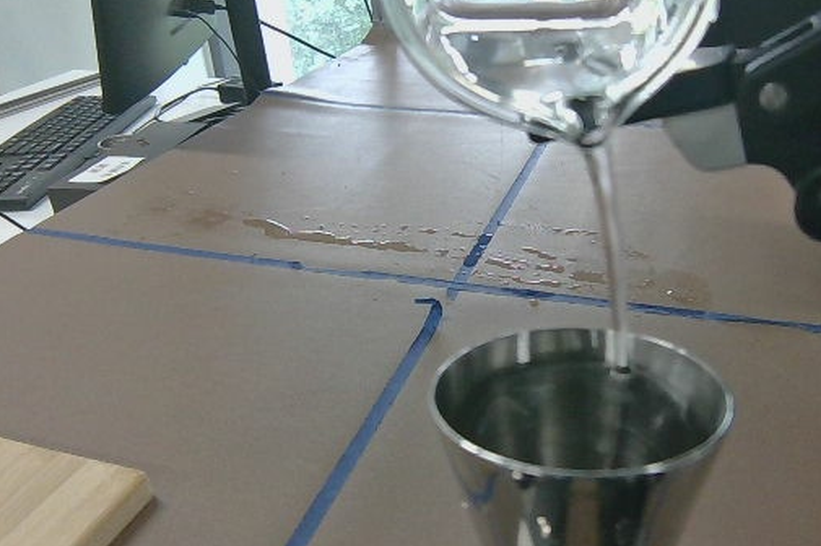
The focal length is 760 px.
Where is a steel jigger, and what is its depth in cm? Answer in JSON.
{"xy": [581, 459], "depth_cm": 13.7}
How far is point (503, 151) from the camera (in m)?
0.828
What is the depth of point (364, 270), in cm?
60.0
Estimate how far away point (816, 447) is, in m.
0.419
